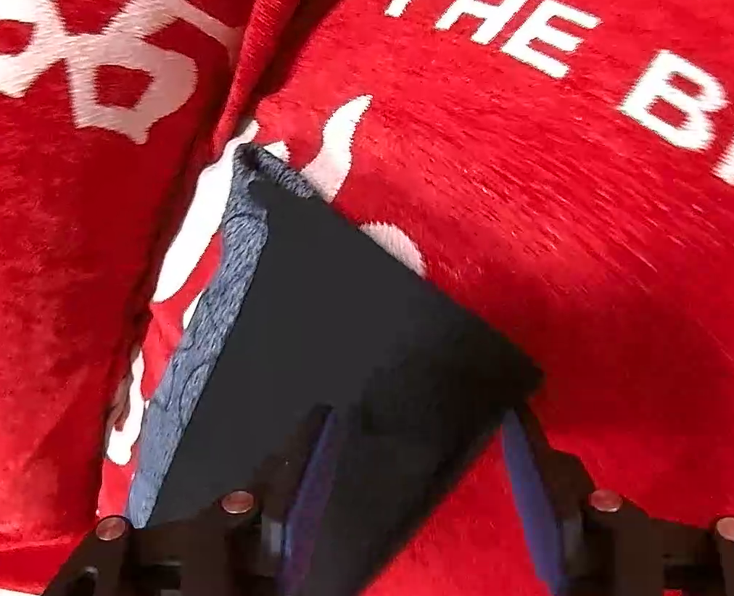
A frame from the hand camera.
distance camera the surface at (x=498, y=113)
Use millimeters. 139 mm.
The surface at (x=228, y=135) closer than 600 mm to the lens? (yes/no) Yes.
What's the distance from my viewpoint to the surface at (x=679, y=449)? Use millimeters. 99 mm.
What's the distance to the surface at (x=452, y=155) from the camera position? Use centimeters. 14.6 cm.
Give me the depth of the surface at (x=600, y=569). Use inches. 2.3 in.
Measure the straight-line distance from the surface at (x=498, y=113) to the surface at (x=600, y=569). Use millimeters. 138 mm.
